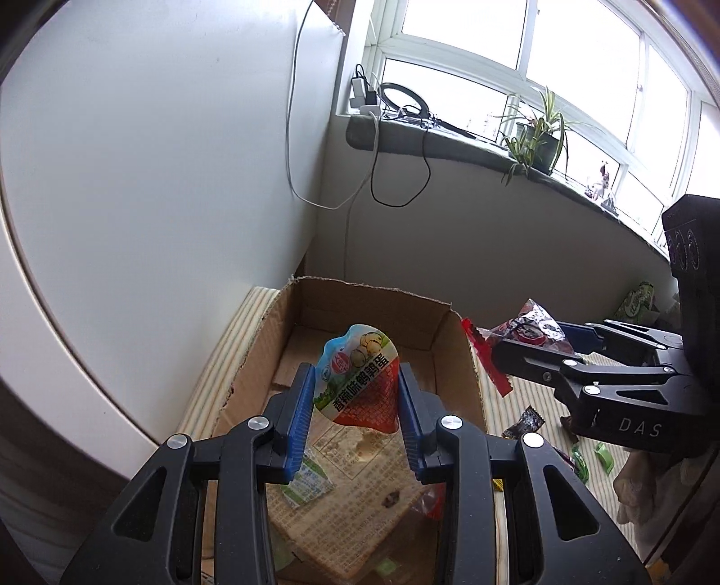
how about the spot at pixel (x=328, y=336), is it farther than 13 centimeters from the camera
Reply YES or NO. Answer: YES.
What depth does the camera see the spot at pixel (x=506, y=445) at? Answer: Approximately 6.8 centimeters.
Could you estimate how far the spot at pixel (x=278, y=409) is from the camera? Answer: It's roughly 8.6 centimeters from the lens.
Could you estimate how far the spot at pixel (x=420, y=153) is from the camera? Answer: It's roughly 54.5 centimeters from the lens.
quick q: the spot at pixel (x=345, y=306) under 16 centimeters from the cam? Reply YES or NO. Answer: NO.
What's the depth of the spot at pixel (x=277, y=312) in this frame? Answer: Somewhere near 23.4 centimeters.
